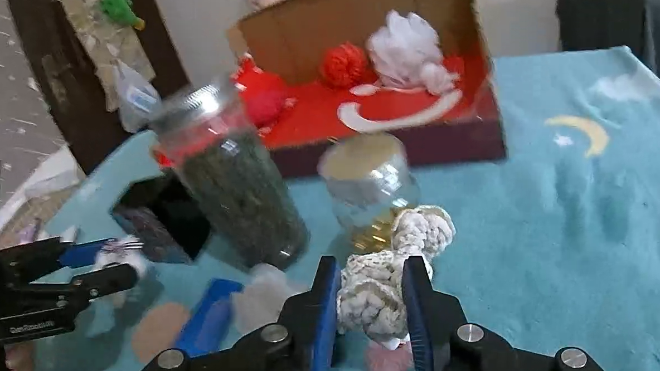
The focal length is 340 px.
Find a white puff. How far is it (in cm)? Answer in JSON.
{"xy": [408, 47], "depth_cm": 39.0}
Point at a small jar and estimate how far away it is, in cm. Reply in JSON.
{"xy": [372, 181], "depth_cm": 14.8}
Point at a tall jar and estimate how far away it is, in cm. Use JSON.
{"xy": [238, 186], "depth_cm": 18.8}
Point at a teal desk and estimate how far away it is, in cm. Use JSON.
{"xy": [623, 242], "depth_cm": 15.7}
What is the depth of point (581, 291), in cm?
14.6
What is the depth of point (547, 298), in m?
0.151
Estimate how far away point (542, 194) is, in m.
0.209
